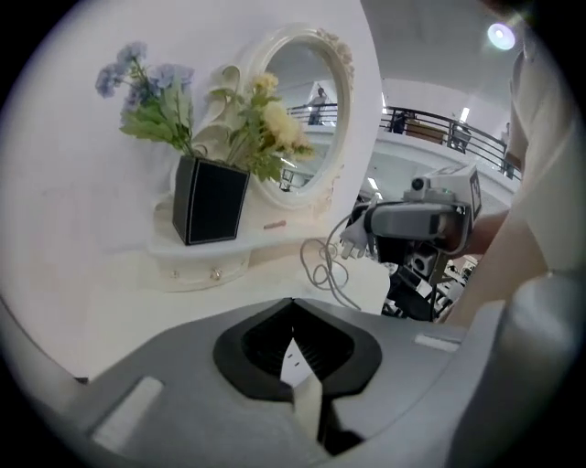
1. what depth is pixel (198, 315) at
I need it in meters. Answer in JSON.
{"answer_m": 0.170}
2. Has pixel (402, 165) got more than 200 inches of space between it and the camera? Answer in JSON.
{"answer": false}
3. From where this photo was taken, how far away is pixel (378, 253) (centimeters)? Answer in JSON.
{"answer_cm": 15.1}
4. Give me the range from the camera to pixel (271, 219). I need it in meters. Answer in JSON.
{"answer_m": 0.442}
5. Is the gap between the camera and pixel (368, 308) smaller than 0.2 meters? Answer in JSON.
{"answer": false}
